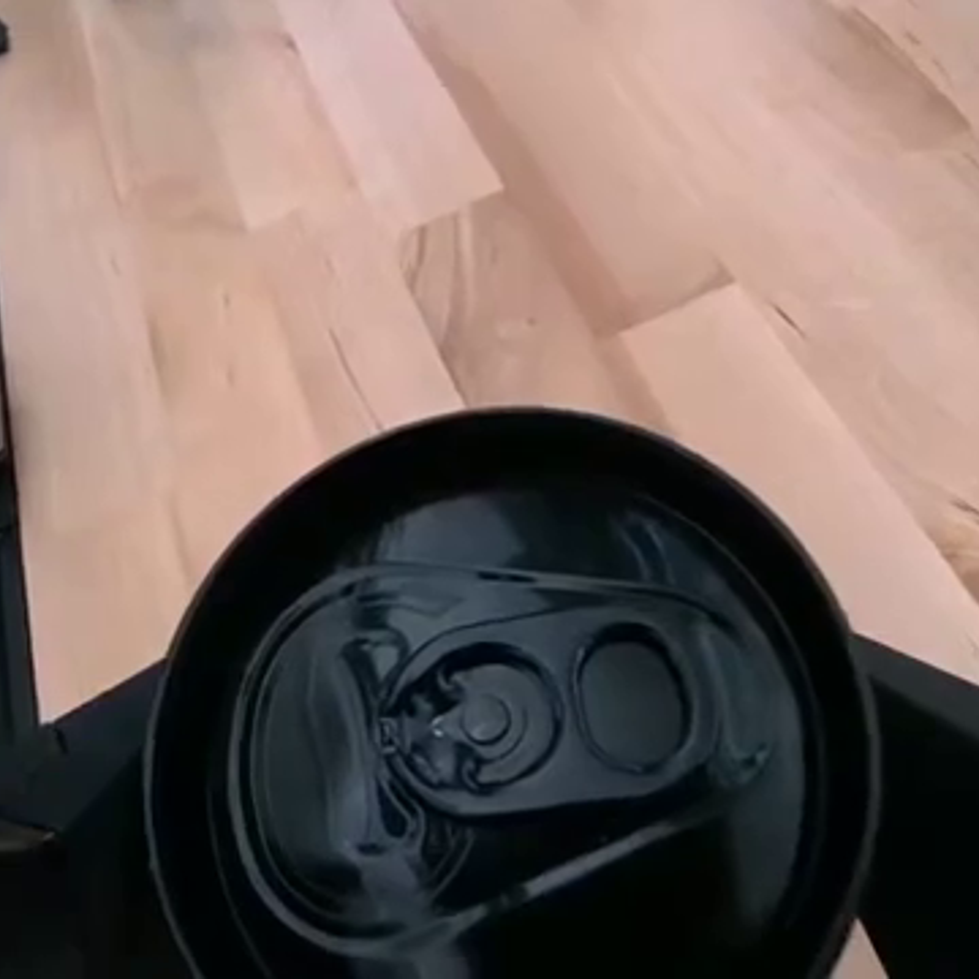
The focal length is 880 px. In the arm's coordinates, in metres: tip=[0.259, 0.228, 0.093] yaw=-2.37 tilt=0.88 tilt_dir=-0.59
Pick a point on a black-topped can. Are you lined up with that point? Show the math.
Black-topped can: at (512, 692)
Where the gripper would land if lowered vertically: (533, 643)
Error right in the image ~ 0.002 m
Error up in the image ~ -0.014 m
Image right, in the arm's axes = (cos(yaw), sin(yaw)) = (cos(-2.37), sin(-2.37)) = (-0.717, -0.697)
Image up, in the arm's axes = (-sin(yaw), cos(yaw)) = (0.697, -0.717)
Move = error right * image right + error up * image up = 0.002 * (-0.717, -0.697) + (-0.014) * (0.697, -0.717) = (-0.011, 0.009) m
New position = tip + move = (0.259, 0.228) + (-0.011, 0.009) = (0.248, 0.237) m
Length of the move = sqrt((-0.011)**2 + 0.009**2) = 0.014 m
Lined up (within 0.02 m)? 0.014 < 0.02, so yes
